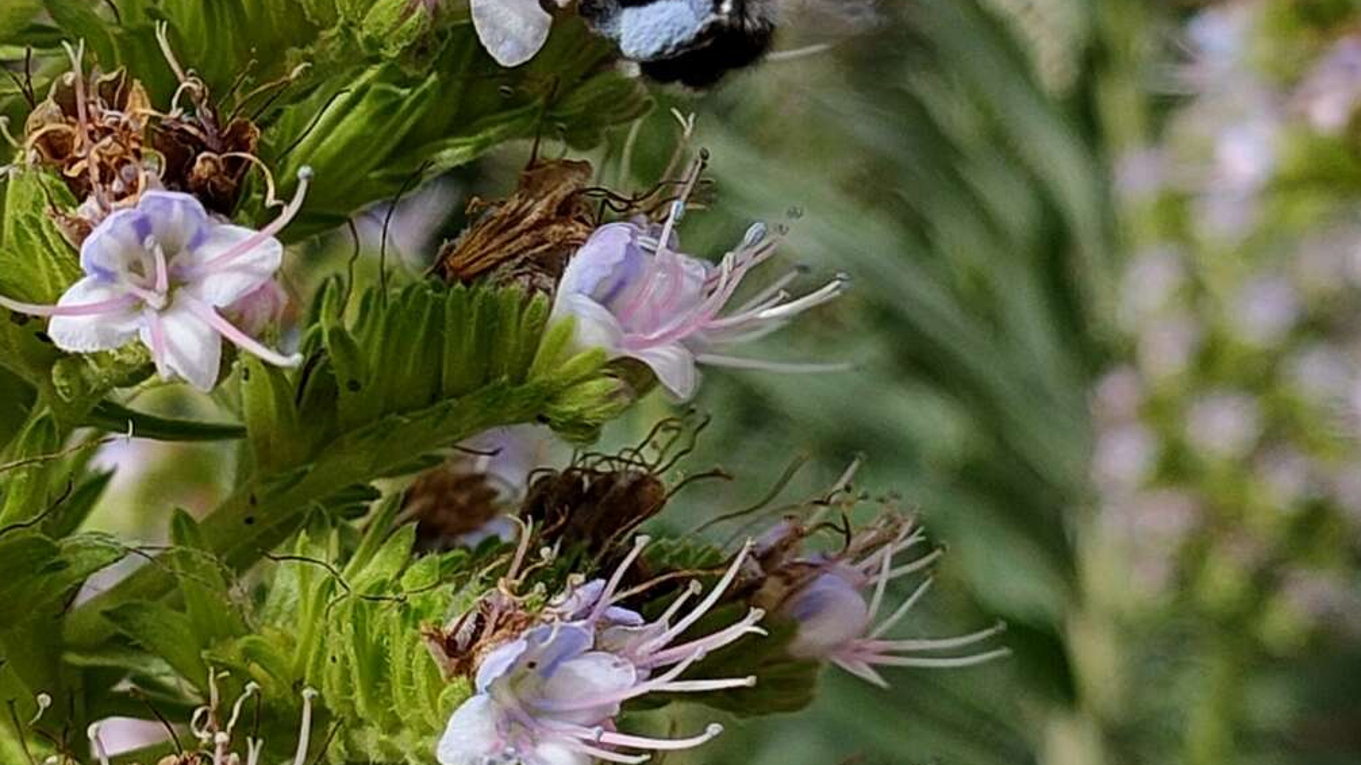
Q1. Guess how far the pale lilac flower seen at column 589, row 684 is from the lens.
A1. 19.1 centimeters

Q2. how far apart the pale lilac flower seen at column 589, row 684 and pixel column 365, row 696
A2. 1.1 centimeters

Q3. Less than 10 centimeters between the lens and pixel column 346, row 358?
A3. no

